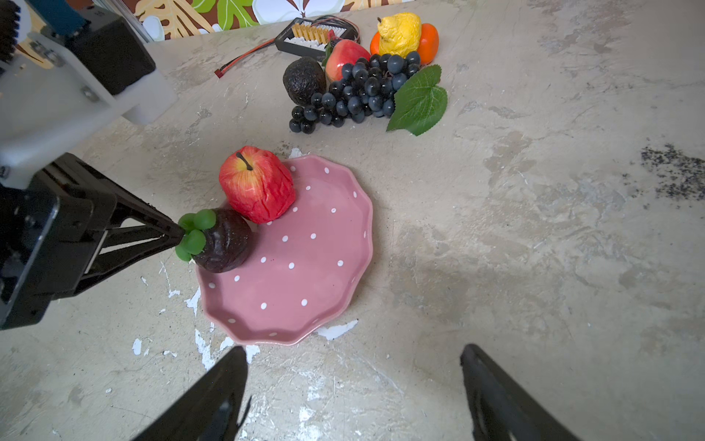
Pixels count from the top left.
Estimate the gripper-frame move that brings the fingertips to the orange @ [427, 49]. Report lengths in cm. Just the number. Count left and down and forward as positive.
(-9.8, -13.0, 32.8)
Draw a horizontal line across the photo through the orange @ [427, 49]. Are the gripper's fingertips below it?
Yep.
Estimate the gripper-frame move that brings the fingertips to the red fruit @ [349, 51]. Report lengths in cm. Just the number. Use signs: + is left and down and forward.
(0.6, -12.8, 32.6)
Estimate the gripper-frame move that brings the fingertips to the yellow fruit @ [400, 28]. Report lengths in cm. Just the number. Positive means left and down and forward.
(-5.6, -14.6, 29.4)
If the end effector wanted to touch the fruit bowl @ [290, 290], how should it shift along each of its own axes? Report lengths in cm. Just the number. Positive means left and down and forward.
(6.2, 8.0, 12.8)
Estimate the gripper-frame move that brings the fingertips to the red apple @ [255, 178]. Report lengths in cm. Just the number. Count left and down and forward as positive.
(9.1, -1.7, 16.0)
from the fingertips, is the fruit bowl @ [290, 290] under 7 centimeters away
Nope.
